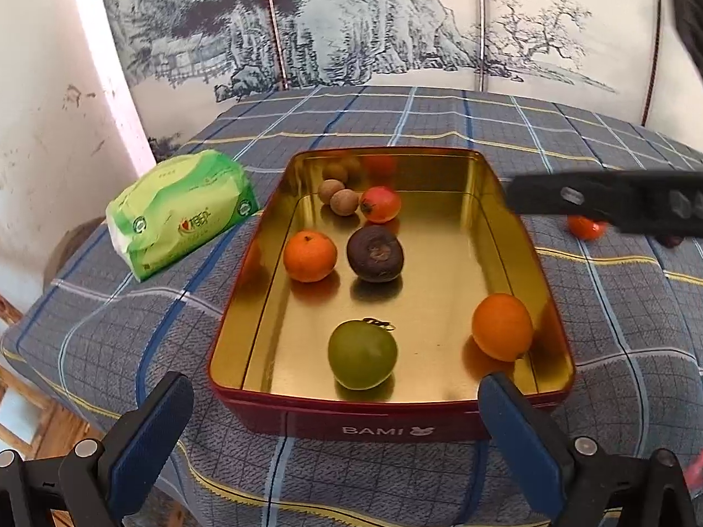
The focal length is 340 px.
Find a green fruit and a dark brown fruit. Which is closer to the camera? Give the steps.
Green fruit: pixel (361, 348), depth: about 16.9 cm
Dark brown fruit: pixel (376, 258), depth: about 22.9 cm
Depths: 16.9 < 22.9
Closer to the camera: green fruit
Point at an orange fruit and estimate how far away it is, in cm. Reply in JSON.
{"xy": [502, 330], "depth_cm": 17.0}
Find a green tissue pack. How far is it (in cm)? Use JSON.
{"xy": [186, 200], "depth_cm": 26.7}
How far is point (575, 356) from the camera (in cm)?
17.8
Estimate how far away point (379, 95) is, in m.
0.58
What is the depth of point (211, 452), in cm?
16.5
